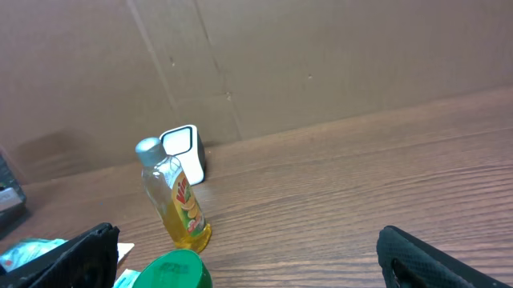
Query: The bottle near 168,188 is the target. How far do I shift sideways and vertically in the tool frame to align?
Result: left 4 in, then down 4 in
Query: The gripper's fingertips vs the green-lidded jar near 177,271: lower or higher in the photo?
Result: higher
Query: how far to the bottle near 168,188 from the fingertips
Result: 10 in
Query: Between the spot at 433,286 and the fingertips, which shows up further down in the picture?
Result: the spot at 433,286
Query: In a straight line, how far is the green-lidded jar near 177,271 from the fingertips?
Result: 7 in
